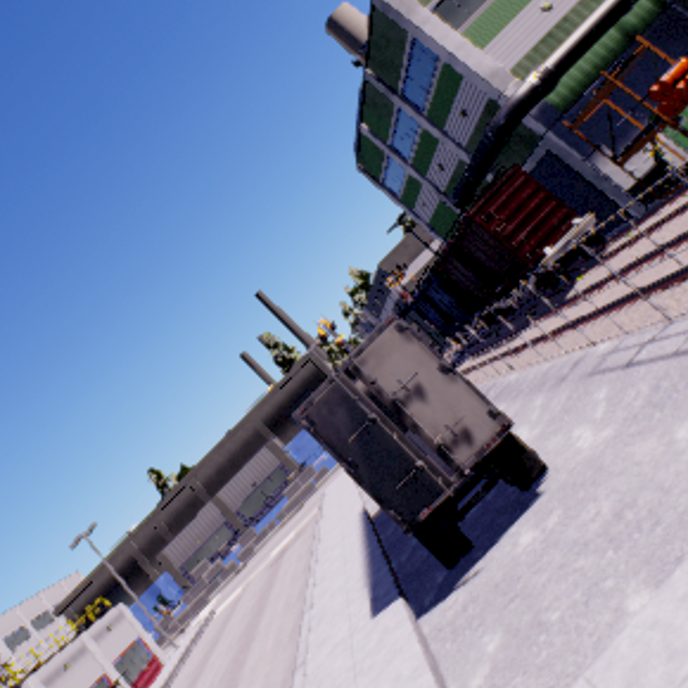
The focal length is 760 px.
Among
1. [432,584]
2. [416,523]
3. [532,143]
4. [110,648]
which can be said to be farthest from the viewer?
[110,648]

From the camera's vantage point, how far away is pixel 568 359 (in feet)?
68.4

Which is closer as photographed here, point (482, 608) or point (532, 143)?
point (482, 608)

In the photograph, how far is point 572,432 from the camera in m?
16.2

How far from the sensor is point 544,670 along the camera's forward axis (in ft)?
30.6

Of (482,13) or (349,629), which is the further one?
(482,13)

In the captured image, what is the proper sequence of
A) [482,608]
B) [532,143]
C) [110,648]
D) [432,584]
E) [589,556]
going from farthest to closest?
[110,648] > [532,143] > [432,584] > [482,608] > [589,556]

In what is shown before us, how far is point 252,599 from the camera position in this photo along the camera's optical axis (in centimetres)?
4153

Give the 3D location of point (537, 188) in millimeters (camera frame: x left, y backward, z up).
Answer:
(-7850, -32825, 6757)

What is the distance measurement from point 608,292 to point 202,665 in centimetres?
2451

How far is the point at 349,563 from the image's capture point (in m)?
22.5

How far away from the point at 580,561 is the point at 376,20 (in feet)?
102

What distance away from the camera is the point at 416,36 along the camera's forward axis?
34045mm

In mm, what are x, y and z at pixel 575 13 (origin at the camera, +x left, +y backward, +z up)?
(-10031, -33676, 14798)

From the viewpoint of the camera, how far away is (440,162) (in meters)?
45.3

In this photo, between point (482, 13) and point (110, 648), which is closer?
point (482, 13)

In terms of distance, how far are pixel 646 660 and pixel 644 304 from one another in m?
11.9

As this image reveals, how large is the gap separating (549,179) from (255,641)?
2439 cm

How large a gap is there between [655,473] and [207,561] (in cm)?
7269

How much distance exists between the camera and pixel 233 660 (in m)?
28.7

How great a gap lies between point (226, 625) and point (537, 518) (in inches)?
1256

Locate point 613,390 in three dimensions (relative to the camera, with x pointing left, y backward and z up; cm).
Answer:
(-490, -1563, -69)

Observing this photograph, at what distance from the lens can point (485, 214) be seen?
32690 mm
